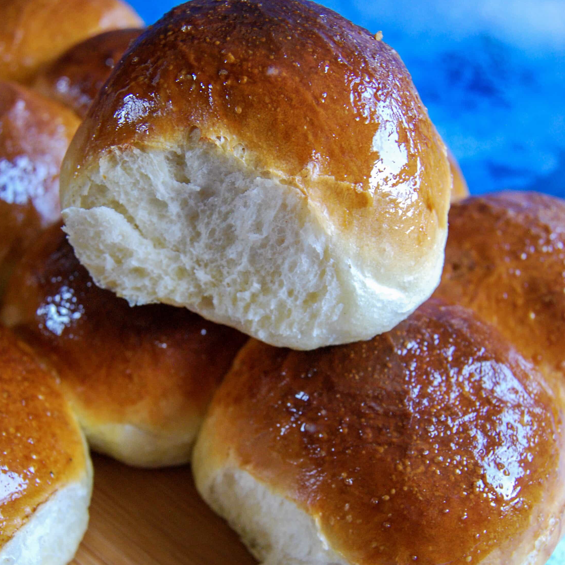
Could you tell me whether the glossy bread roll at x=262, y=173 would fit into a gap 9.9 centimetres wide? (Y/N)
Y
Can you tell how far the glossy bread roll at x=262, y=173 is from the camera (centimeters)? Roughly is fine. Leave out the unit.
22
